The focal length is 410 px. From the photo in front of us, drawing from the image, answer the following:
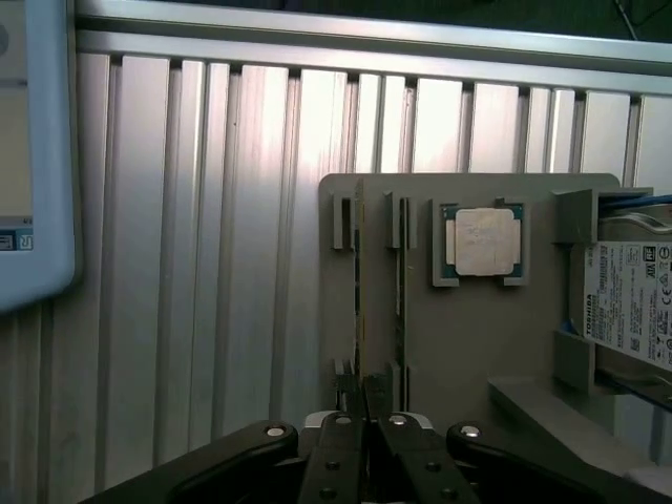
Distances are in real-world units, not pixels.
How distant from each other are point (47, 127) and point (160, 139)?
6.3 centimetres

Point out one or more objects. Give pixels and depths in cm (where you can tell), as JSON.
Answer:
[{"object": "square silver processor", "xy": [483, 243], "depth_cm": 26.6}, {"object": "ram", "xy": [357, 305]}, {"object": "grey holder", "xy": [473, 347], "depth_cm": 28.2}, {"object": "hard drive", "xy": [630, 298], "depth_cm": 22.1}]

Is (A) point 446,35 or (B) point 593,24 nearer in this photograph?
(A) point 446,35

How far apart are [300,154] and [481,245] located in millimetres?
134

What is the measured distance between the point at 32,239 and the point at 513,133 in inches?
12.53

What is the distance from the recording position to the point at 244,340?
28.4 cm

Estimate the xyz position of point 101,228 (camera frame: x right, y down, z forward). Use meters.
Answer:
(-0.158, -0.020, 0.278)

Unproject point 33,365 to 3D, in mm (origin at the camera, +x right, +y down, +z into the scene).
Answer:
(-207, 75, 281)

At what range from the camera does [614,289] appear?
0.232 metres

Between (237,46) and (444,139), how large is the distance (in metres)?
0.155

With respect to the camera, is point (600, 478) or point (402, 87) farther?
point (402, 87)

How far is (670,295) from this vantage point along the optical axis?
0.195 m

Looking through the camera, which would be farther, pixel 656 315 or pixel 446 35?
pixel 446 35

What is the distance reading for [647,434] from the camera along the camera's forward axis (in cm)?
29.9

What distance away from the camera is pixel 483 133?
28.5cm

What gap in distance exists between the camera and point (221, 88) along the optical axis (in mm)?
279

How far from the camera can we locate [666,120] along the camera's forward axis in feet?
0.950

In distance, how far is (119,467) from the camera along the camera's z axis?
0.285 meters
